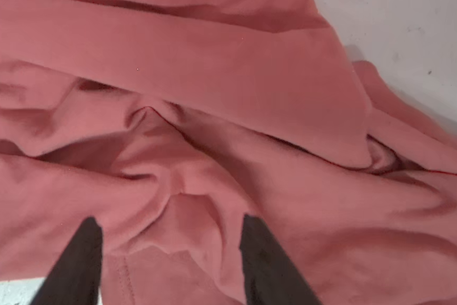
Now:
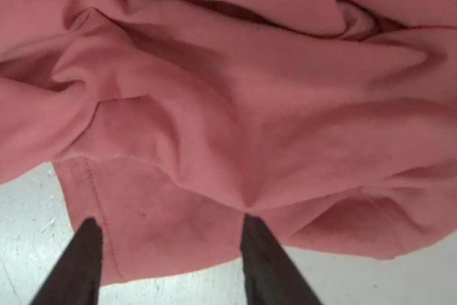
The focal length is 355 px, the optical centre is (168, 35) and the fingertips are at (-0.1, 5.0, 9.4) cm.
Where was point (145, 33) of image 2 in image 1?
[197, 141]
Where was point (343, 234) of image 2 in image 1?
out of view
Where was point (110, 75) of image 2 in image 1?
[178, 171]
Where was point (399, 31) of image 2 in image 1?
[418, 171]
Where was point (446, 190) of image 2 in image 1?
out of view
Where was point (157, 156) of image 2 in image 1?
[207, 254]
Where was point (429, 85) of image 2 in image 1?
[444, 226]
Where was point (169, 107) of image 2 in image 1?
[222, 209]
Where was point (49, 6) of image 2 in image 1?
[114, 107]
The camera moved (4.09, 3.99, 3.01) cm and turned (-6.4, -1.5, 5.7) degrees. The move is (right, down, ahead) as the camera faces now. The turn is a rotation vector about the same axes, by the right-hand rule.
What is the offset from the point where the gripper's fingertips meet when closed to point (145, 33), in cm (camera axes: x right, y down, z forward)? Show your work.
Match in image 1: (197, 141)
Lens distortion: small, but non-square pixels can throw off triangulation
Depth ~ 21.1 cm
Right of the camera = (x - centre x) * depth / focal length = (145 - 168) * 21.1 / 355 = -1.4 cm
Down from the camera = (y - centre y) * depth / focal length = (33 - 35) * 21.1 / 355 = -0.1 cm
Offset = (right, down, depth) - fingertips = (-1.4, -0.1, 21.1) - (-0.1, 5.0, 9.4) = (-1.3, -5.1, 11.7) cm
Between the fingers? no
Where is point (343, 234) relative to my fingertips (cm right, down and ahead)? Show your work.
Match in image 1: out of view, so can't triangulate
Depth ~ 19.5 cm
Right of the camera ~ 9.6 cm
Down from the camera ~ 10.3 cm
Offset = (right, down, depth) - fingertips = (9.6, 10.3, 19.5) - (-0.1, 5.0, 9.4) = (9.7, 5.3, 10.1) cm
Between the fingers? no
